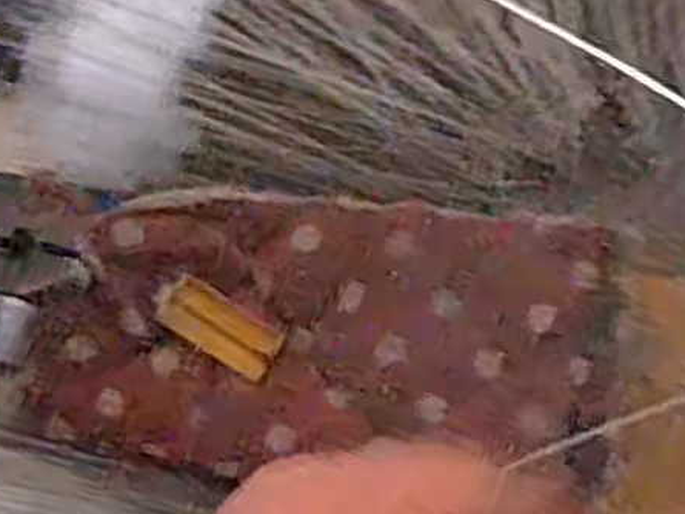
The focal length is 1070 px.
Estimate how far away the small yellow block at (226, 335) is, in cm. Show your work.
Opposite edges: (159, 291), (274, 362)
True span ≈ 5.6 cm
Span in pixels = √((274 - 159)² + (362 - 291)²) = 135 px
Distance from the camera = focal length · true span / span in pixels = 1070 · 5.6 / 135 = 44.4 cm
